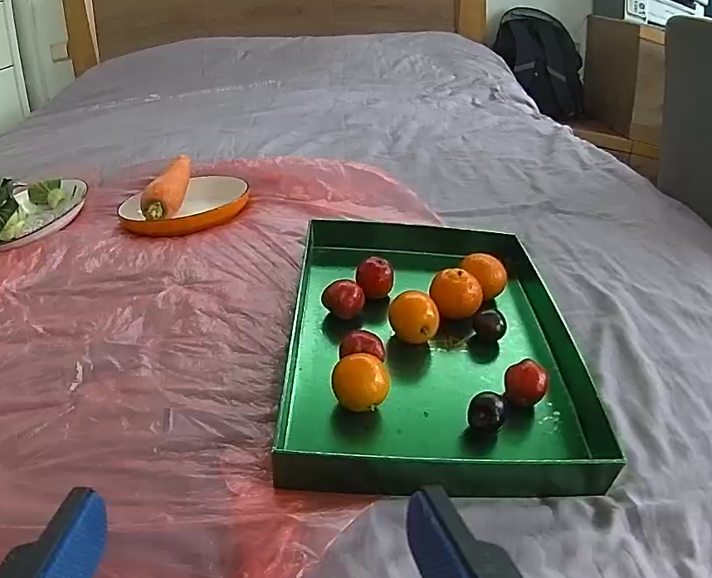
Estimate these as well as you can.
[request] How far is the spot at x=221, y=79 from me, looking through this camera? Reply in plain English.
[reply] Relative to the camera, the spot at x=221, y=79 sits at a depth of 1.33 metres.
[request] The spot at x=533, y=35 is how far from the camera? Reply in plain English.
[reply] From where the picture was taken, the spot at x=533, y=35 is about 1.65 metres away.
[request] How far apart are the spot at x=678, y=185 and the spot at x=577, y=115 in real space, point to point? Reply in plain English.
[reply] The actual distance between the spot at x=678, y=185 and the spot at x=577, y=115 is close to 1.11 metres.
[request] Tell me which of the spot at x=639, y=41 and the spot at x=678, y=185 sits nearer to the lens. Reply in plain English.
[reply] For the spot at x=639, y=41 versus the spot at x=678, y=185, closer to the camera is the spot at x=678, y=185.
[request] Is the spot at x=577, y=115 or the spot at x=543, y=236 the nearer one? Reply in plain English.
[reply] In this photo, of the spot at x=577, y=115 and the spot at x=543, y=236, the one closer to the camera is the spot at x=543, y=236.
